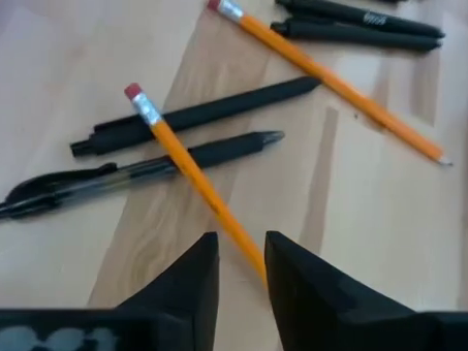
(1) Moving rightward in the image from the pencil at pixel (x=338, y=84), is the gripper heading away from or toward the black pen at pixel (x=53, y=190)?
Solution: away from
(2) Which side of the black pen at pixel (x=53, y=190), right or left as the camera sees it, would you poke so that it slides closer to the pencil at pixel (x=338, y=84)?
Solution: left
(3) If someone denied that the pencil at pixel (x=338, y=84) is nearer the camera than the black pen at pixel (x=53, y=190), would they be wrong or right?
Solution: right
